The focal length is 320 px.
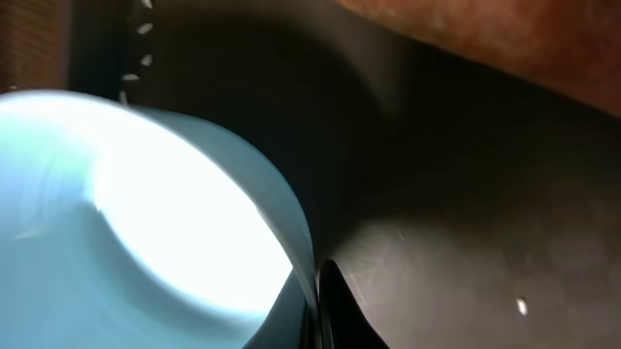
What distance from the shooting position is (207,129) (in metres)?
0.110

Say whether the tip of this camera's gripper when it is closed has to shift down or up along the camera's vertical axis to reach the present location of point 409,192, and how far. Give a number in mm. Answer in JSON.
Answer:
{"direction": "up", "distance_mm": 29}

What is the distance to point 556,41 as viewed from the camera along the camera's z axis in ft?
0.253

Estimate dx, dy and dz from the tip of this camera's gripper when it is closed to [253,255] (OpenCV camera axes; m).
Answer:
(-0.019, -0.005, 0.020)

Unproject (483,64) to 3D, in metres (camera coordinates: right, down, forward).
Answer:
(0.047, -0.029, 0.084)

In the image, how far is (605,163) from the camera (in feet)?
0.271

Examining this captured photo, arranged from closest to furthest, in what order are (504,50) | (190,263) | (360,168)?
(504,50) → (360,168) → (190,263)

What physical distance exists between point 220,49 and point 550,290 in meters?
0.130

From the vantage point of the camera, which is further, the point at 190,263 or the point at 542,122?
the point at 190,263

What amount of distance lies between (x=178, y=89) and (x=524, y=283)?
13.3 centimetres

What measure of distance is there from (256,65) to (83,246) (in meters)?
0.095

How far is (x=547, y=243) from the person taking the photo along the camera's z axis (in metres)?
0.093

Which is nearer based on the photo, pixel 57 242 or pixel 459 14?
pixel 459 14

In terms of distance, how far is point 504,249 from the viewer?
97 mm

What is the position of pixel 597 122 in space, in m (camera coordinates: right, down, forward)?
(0.075, -0.013, 0.080)

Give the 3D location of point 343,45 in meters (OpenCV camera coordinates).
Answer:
(0.010, -0.038, 0.092)

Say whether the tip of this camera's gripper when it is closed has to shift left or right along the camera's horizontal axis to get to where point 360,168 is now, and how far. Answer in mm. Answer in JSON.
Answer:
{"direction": "right", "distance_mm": 17}

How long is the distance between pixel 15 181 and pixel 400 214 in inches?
4.95

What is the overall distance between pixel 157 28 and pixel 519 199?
128mm

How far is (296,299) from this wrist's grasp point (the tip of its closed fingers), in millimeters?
24

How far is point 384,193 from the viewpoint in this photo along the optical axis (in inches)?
4.03

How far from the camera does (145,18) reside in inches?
4.24

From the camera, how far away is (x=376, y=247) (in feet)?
0.358

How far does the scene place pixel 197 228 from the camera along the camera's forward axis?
0.117 metres

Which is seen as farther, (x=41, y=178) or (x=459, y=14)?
(x=41, y=178)

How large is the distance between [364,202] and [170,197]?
0.230 feet

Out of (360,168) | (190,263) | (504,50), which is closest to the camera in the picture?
(504,50)
